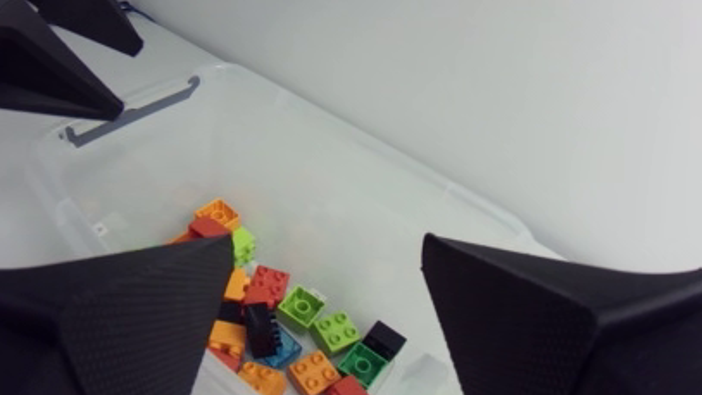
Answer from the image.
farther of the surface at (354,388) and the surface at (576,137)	surface at (576,137)
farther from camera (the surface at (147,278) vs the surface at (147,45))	surface at (147,45)
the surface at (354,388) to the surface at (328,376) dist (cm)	2.4
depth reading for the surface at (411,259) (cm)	29.1
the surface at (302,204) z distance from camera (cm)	32.3
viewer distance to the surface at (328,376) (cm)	28.8
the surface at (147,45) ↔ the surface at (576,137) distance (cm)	74.6
